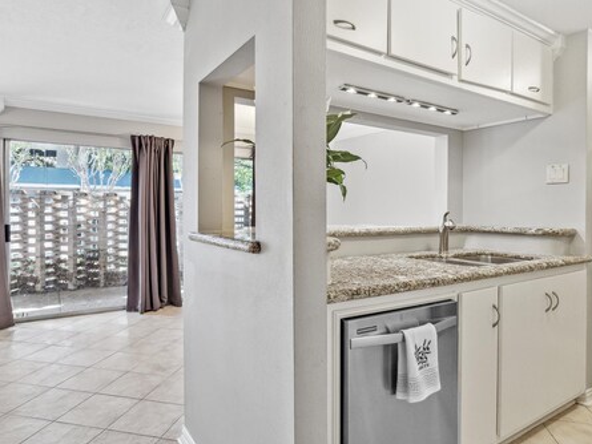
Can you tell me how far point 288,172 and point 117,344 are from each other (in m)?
3.12

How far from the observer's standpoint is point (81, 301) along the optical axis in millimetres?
4663

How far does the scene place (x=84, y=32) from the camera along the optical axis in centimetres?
248

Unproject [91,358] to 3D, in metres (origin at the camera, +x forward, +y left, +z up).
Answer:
(3.21, 1.68, -1.11)

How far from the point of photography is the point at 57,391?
261cm

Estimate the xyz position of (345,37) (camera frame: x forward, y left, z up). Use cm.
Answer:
(151, -19, 71)

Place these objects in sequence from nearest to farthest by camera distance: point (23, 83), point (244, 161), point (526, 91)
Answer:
point (526, 91) → point (23, 83) → point (244, 161)

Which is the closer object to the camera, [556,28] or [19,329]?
[556,28]

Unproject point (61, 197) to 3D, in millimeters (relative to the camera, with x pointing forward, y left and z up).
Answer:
(4577, 2746, 291)

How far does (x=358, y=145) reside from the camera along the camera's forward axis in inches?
206

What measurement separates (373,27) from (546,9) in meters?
1.26

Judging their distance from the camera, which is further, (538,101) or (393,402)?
(538,101)

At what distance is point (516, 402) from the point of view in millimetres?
1924

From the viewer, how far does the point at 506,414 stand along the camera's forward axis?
187cm

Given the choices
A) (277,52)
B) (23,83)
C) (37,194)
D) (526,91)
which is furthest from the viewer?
(37,194)

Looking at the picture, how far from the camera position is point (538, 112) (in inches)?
97.9

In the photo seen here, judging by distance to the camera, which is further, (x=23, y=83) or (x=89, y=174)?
(x=89, y=174)

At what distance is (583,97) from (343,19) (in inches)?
70.6

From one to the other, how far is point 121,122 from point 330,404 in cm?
439

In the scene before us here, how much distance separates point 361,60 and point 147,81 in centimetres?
255

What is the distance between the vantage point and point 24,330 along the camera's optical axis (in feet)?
12.9

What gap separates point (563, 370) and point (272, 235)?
1.98 meters

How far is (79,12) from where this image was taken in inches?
87.6
